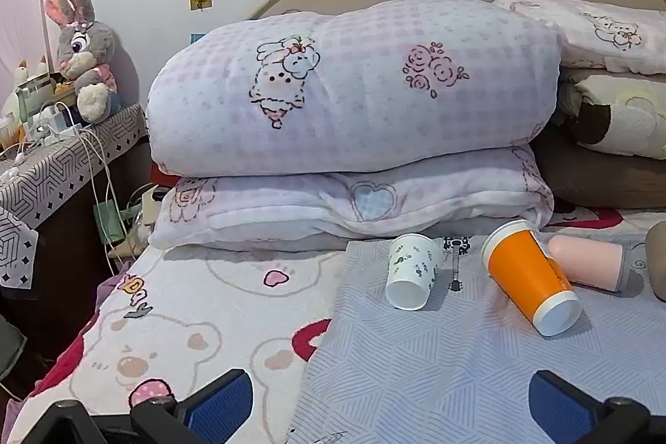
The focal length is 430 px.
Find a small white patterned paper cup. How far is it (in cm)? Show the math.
Pixel: (413, 272)
Opposite edges: (404, 310), (421, 234)
Size in pixels = √((421 − 404)² + (310 − 234)²) = 78 px
Real size ≈ 9.9 cm
Distance = focal length × real size / size in pixels = 430 × 9.9 / 78 = 54.6 cm
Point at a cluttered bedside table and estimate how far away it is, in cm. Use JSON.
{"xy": [33, 159], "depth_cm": 84.7}
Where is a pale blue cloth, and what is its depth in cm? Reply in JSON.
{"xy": [439, 379], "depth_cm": 44.1}
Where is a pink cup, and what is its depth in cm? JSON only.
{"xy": [590, 263], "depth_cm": 50.6}
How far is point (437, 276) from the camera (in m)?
0.58
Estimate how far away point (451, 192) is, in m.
0.61
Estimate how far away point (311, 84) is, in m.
0.54
